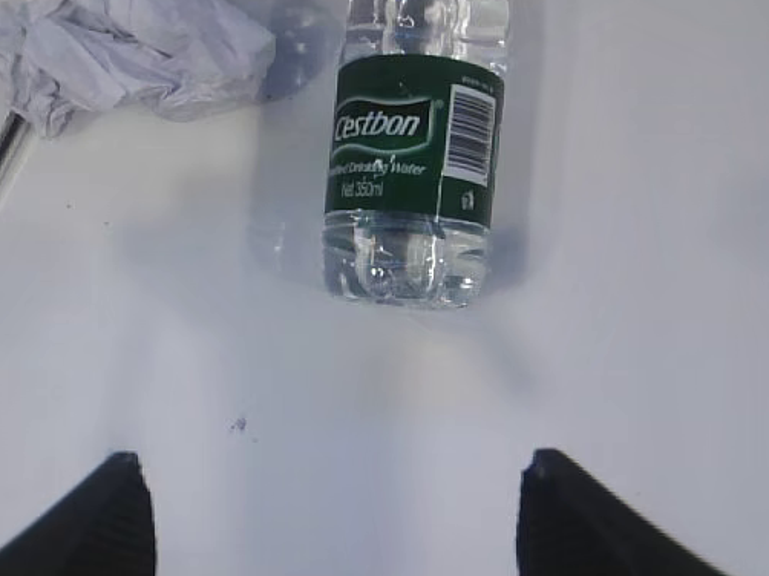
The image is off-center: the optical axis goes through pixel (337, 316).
Determine where the bottle lies with respect to the gripper's fingertips, reporting x, y, z in millimeters with camera axes x right, y down, z forward. -> [30, -111, 133]
